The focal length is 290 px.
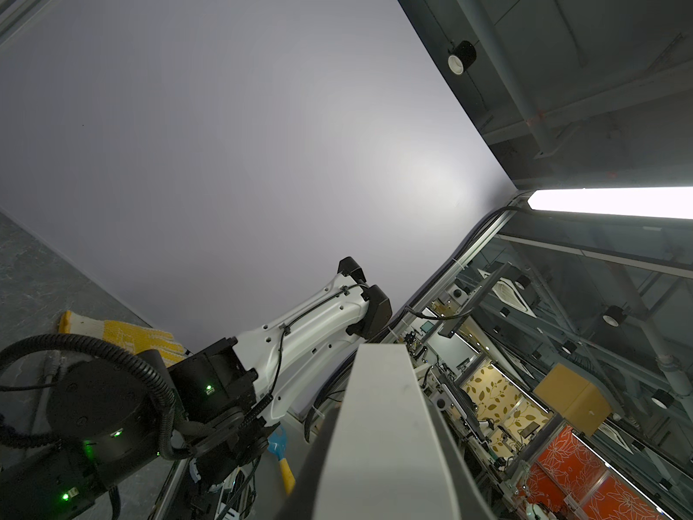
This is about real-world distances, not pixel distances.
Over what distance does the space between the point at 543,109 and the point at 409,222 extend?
93.93 inches

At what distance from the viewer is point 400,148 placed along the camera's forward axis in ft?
2.62

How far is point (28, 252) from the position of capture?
0.59 m

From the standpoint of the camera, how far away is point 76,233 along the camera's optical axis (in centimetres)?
69.7

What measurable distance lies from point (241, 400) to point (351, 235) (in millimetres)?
548

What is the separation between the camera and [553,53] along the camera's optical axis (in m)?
2.35

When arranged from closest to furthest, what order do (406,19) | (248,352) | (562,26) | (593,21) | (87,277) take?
(248,352)
(87,277)
(406,19)
(593,21)
(562,26)

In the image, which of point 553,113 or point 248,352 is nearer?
point 248,352

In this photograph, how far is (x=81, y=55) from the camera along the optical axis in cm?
64.8

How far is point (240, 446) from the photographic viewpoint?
47.3 cm

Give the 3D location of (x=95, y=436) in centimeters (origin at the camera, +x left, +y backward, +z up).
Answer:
(17.7, -22.8, -11.7)

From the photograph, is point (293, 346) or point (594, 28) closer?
point (293, 346)

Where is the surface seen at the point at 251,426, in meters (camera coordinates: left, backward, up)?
(0.143, -0.471, -0.240)

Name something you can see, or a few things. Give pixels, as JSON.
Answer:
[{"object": "white box", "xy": [381, 428]}]

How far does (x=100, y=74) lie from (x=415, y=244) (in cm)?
80.9

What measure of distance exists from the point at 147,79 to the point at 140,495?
2.377 feet

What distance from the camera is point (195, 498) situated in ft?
1.54

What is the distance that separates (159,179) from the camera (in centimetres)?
71.6
